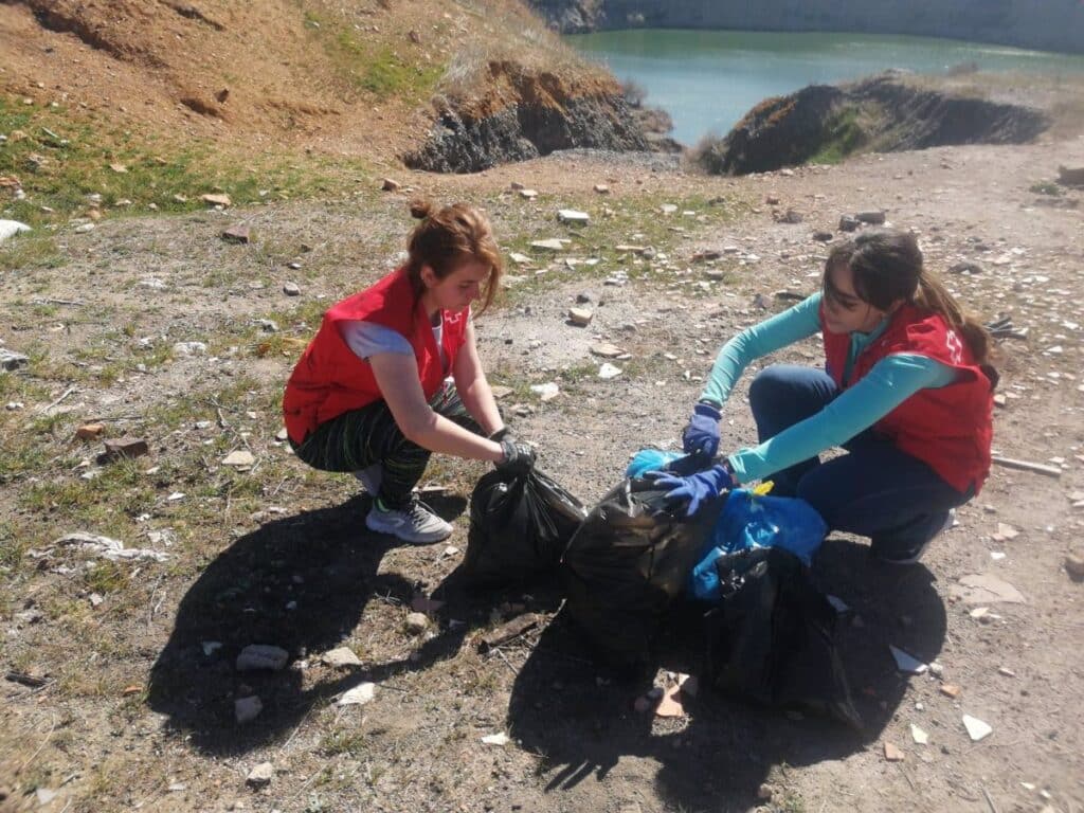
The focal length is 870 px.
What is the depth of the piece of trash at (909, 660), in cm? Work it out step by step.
Endpoints: (889, 649), (929, 671)
Real size ≈ 13.9 cm
Size in pixels = √((929 - 889)² + (671 - 649)²) = 46 px
Depth = focal length · real size / size in pixels = 870 · 13.9 / 46 = 262.9 cm
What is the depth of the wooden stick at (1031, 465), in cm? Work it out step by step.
Endpoints: (991, 459), (1061, 472)
Real size ≈ 30.2 cm
Size in pixels = √((1061 - 991)² + (472 - 459)²) = 71 px
Depth = focal length · real size / size in pixels = 870 · 30.2 / 71 = 370.1 cm
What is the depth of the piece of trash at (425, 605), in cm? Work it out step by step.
Endpoints: (411, 600), (441, 609)
Real size ≈ 10.3 cm
Size in pixels = √((441 - 411)² + (609 - 600)²) = 31 px
Depth = focal length · real size / size in pixels = 870 · 10.3 / 31 = 289.1 cm
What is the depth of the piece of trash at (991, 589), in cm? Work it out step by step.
Endpoints: (949, 592), (1020, 592)
Real size ≈ 24.3 cm
Size in pixels = 1020 - 949 = 71 px
Depth = focal length · real size / size in pixels = 870 · 24.3 / 71 = 297.8 cm
